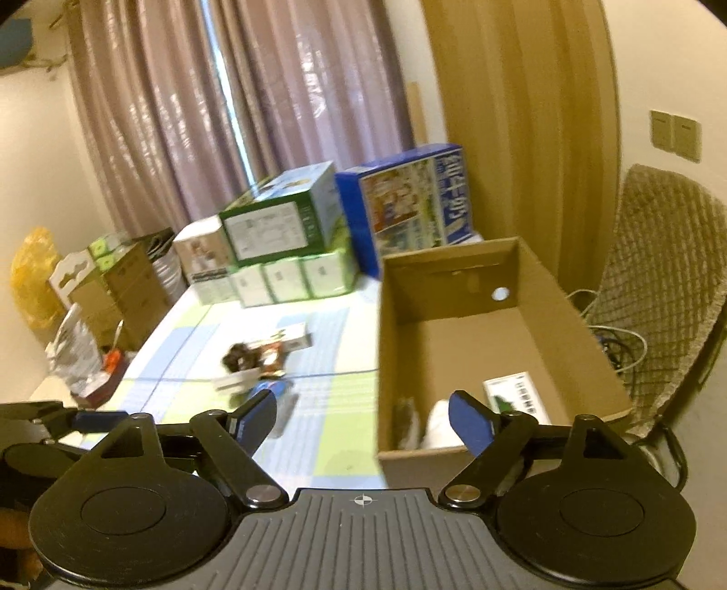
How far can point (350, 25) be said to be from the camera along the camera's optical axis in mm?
1099

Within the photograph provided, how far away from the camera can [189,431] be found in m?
0.079

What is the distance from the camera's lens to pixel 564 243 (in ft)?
2.706

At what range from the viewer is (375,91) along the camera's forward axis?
4.242 ft

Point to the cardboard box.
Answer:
[386, 327]

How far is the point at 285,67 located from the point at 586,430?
5.529 feet

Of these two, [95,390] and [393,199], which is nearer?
[393,199]

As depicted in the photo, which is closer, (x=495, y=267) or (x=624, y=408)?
(x=624, y=408)

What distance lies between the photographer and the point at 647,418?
1.818ft

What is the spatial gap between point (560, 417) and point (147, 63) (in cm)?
209.9

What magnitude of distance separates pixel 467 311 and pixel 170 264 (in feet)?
5.158

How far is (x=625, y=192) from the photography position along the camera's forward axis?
0.609m

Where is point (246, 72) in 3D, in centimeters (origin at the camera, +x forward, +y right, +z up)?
(121.6, -53.1, 111.7)

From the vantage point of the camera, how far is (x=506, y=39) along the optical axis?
0.532 m

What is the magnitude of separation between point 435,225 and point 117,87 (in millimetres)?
1888

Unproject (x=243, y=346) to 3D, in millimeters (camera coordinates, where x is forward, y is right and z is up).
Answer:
(536, -194, -52)

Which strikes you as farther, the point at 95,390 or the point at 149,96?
the point at 149,96

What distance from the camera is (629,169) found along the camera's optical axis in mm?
582
